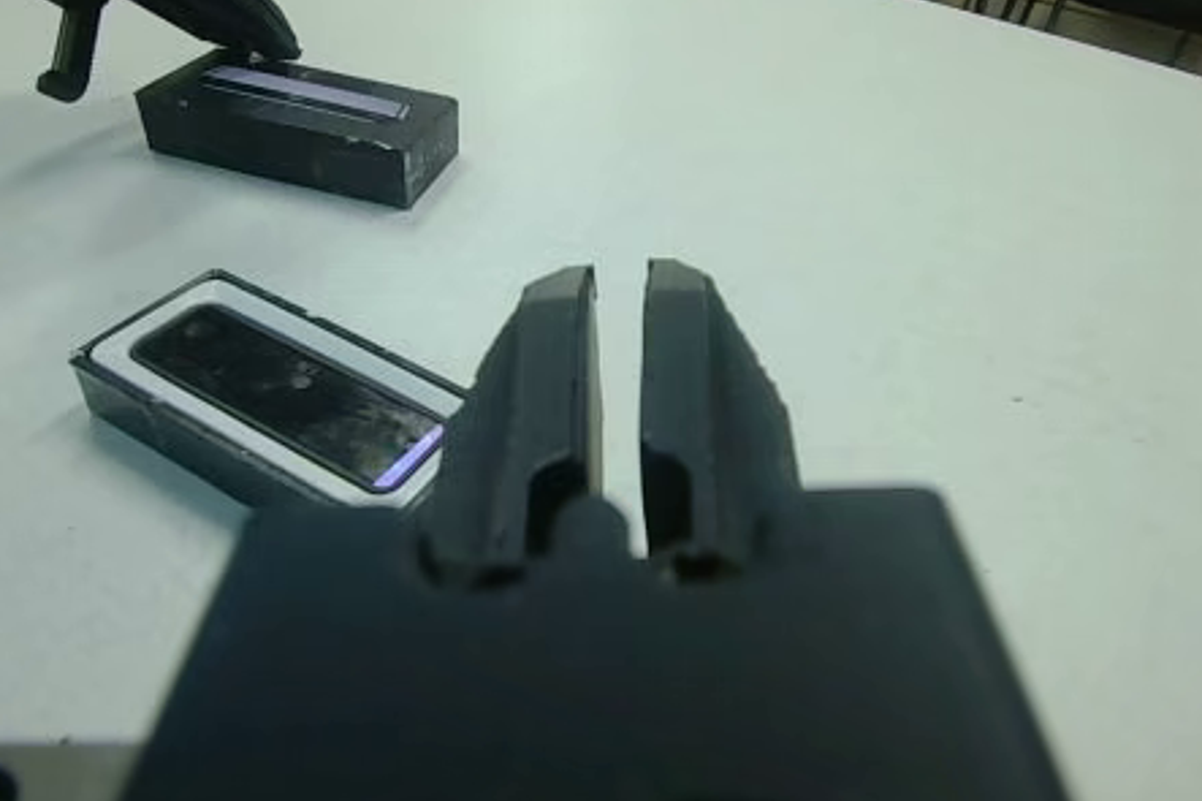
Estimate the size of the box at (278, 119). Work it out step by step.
Real size ≈ 12.6 cm
Endpoints: (141, 89), (451, 158)
Size in pixels = √((451 − 141)² + (158 − 89)²) = 318 px
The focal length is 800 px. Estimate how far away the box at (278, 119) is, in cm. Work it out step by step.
Depth = focal length × real size ÷ size in pixels = 800 × 12.6 ÷ 318 = 31.7 cm
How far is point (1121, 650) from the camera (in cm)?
20.3
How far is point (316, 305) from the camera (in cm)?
27.0
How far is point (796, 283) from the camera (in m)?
0.310
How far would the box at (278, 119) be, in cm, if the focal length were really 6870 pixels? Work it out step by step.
Depth = focal length × real size ÷ size in pixels = 6870 × 12.6 ÷ 318 = 272.2 cm
